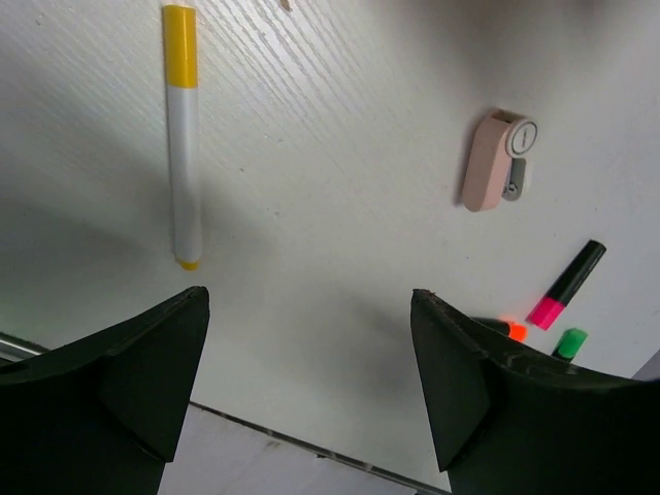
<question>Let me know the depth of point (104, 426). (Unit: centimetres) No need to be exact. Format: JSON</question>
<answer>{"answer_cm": 8}</answer>
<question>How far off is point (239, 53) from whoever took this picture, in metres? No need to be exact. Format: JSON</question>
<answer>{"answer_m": 0.18}</answer>
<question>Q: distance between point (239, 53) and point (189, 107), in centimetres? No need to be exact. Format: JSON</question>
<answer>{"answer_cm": 3}</answer>
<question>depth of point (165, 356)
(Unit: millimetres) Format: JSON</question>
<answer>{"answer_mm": 110}</answer>
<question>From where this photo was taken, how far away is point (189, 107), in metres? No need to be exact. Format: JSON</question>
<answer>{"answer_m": 0.18}</answer>
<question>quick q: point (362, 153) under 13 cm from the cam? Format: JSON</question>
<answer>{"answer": false}</answer>
